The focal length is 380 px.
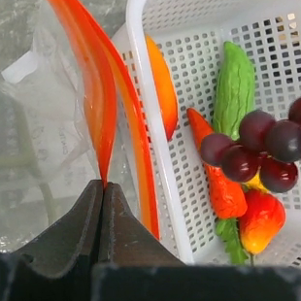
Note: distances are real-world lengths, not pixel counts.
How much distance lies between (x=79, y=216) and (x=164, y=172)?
199 millimetres

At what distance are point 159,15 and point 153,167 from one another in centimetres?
15.2

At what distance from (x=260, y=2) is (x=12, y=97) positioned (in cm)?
30.2

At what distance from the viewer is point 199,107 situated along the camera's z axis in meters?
0.471

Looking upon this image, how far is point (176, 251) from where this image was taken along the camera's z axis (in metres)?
0.327

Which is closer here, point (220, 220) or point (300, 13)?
point (300, 13)

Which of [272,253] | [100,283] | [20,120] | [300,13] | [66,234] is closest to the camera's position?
[100,283]

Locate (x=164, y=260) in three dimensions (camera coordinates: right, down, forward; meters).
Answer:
(0.003, 0.023, 0.079)

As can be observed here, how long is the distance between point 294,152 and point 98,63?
0.368 feet

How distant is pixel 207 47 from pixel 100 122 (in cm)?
36.1

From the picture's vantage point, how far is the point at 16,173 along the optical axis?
33.7 centimetres

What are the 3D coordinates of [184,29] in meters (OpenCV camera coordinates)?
(0.039, -0.142, 0.448)

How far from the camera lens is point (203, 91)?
18.76 inches

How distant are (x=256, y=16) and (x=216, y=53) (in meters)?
0.063

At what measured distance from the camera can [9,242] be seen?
33.4 centimetres

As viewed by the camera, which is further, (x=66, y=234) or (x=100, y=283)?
(x=66, y=234)

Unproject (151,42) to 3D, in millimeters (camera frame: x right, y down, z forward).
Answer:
(0, -102, 359)

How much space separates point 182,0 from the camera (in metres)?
0.349

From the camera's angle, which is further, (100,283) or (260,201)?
(260,201)

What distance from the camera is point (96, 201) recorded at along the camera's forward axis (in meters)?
0.120

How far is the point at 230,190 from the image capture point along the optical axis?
458mm

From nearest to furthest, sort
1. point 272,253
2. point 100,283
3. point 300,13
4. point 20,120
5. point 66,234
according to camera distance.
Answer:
point 100,283 < point 66,234 < point 20,120 < point 300,13 < point 272,253

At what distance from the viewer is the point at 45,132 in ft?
1.167
